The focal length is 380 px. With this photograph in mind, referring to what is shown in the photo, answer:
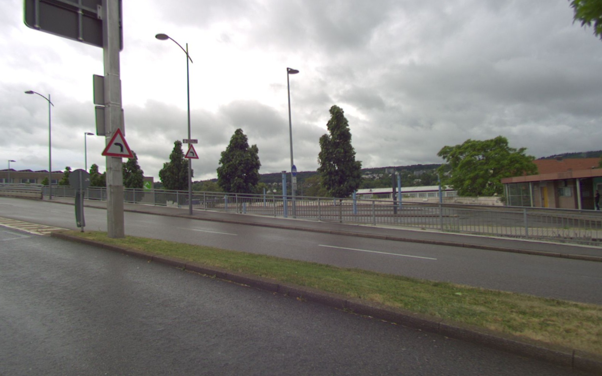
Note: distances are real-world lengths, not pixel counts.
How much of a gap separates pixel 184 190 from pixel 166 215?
5228 mm

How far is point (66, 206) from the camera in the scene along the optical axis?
85.8 ft

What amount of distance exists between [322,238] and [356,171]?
5005 millimetres

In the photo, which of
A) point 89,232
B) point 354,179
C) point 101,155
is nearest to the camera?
point 101,155

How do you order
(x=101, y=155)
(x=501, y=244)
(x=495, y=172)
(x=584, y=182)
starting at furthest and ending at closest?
(x=495, y=172)
(x=584, y=182)
(x=501, y=244)
(x=101, y=155)

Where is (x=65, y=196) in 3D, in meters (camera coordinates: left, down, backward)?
(20.90, 0.72, -32.17)

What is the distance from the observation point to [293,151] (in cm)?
1906

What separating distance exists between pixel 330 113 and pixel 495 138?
41560 mm

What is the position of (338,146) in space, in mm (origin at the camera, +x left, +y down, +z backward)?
(-1673, -1808, -17170)

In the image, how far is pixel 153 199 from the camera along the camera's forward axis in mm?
23240

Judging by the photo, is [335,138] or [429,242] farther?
[335,138]

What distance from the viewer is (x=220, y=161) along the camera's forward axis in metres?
20.3

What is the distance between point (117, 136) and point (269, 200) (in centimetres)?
941

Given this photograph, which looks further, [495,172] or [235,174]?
[495,172]

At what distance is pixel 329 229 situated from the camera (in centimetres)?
1399

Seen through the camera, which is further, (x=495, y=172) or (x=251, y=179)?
(x=495, y=172)

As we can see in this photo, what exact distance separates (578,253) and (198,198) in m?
16.6

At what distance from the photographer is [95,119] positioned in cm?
897

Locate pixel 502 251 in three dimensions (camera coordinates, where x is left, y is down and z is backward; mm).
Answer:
(-5588, 1695, -11060)

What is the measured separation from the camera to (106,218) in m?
17.3

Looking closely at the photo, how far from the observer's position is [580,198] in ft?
94.1

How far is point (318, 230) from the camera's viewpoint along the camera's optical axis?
14.0m

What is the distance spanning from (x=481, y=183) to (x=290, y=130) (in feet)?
118
